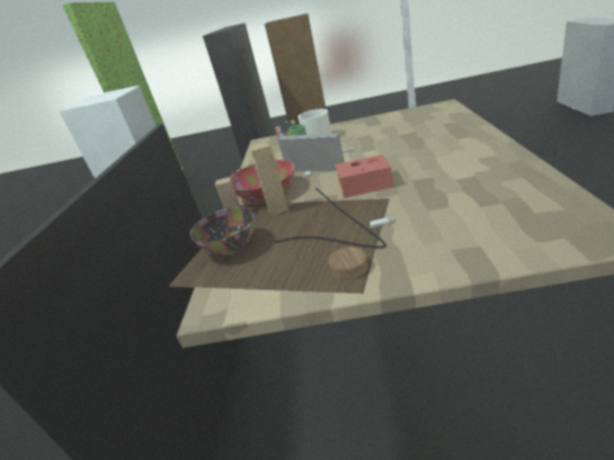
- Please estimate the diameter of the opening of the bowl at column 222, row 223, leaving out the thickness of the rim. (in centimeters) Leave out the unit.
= 12.5
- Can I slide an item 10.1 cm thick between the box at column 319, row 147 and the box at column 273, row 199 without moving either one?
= yes
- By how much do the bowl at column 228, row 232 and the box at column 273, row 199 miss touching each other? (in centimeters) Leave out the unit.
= 6.4
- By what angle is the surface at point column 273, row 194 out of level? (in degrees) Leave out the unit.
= 89
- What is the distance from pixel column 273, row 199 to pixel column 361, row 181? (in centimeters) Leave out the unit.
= 20.1
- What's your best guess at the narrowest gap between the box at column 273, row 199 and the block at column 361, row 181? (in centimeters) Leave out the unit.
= 13.0
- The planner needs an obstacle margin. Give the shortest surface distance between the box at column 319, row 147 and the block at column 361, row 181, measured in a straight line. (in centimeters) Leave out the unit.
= 7.3
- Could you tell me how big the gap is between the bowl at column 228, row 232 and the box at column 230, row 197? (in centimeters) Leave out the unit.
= 6.5
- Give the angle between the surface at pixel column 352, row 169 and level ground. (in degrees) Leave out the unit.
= 5
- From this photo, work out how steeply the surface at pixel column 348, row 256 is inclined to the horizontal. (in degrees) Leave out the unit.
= 0
